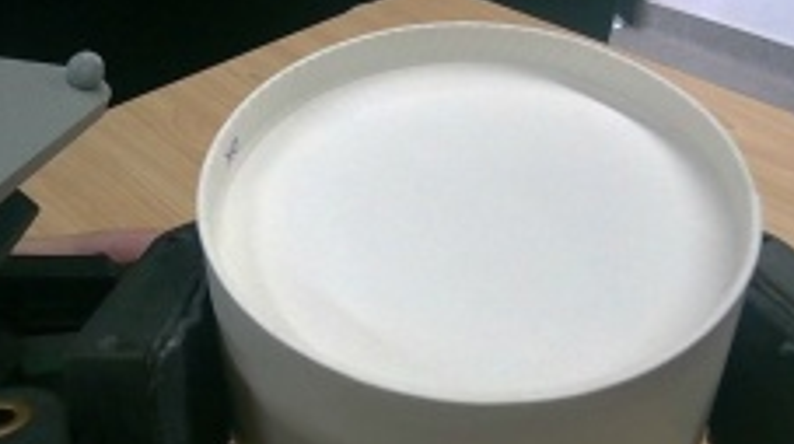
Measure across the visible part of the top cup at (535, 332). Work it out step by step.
Physical size ≈ 4.7 cm
Edges: (222, 332), (732, 332)
Size in pixels = 732 - 222 = 510 px
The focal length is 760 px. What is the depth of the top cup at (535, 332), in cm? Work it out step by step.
Depth = focal length * physical size / size in pixels = 760 * 4.7 / 510 = 7.0 cm
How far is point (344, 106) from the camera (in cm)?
8.8
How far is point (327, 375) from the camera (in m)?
0.062
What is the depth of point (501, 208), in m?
0.078
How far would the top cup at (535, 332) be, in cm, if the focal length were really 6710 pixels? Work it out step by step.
Depth = focal length * physical size / size in pixels = 6710 * 4.7 / 510 = 61.8 cm
